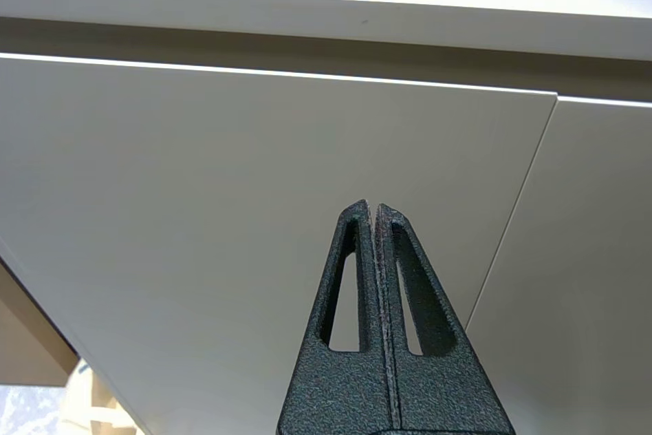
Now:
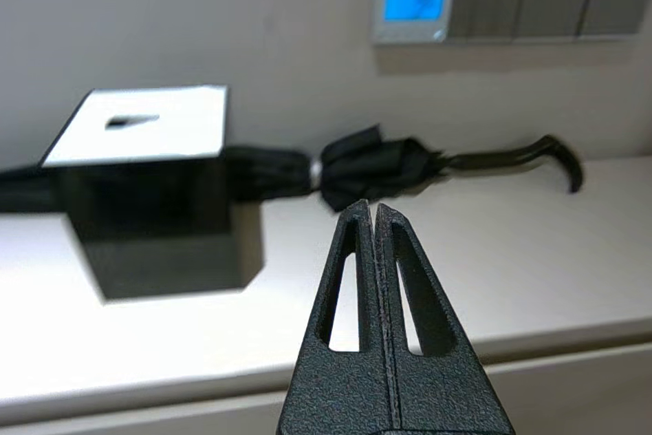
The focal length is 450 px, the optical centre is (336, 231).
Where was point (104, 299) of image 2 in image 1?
out of view
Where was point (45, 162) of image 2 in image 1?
out of view
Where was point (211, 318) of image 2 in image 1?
out of view
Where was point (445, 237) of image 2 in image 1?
out of view
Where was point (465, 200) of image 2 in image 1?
out of view
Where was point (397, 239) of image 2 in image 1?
on the gripper
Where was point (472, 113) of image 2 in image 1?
out of view
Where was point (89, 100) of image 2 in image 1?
out of view
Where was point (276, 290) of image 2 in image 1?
out of view
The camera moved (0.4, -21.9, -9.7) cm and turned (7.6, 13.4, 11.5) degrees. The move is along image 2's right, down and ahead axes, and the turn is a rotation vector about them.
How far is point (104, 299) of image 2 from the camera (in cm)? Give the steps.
In image 1: out of view, so can't triangulate
Depth by eye ≈ 42.0 cm
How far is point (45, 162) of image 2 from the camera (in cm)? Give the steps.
In image 1: out of view, so can't triangulate
Depth by eye ≈ 32.8 cm
